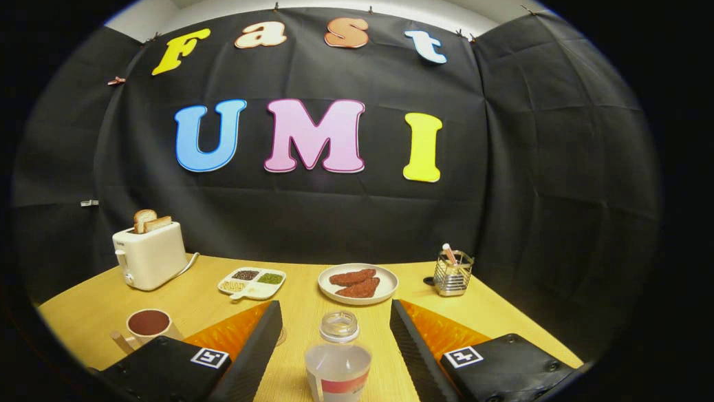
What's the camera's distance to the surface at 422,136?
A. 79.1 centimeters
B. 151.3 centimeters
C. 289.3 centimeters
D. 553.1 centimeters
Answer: A
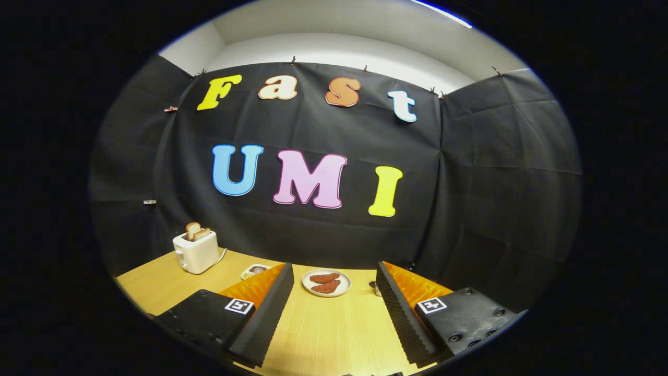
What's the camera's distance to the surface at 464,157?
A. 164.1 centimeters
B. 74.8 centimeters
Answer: B
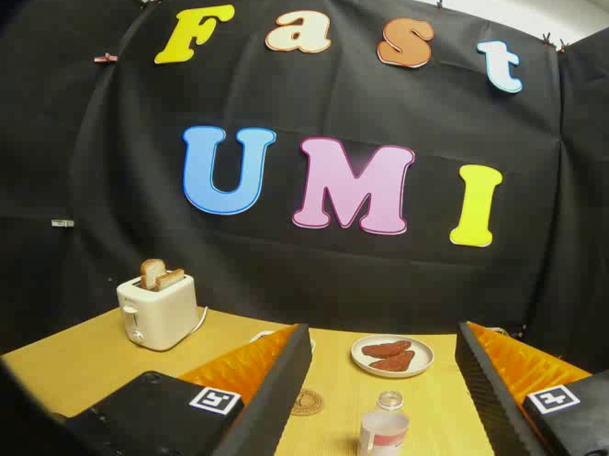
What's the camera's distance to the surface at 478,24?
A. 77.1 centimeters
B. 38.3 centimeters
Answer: A
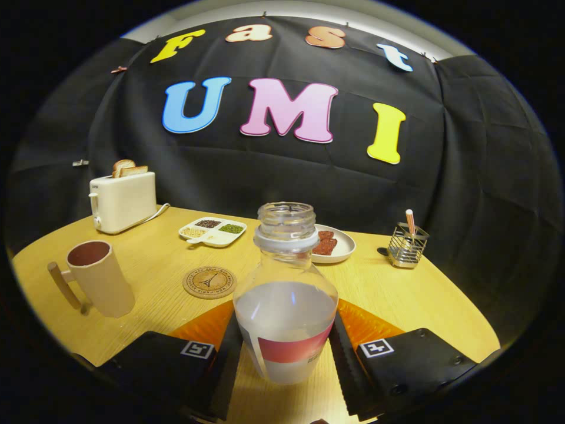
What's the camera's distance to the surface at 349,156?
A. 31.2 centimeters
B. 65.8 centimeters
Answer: B
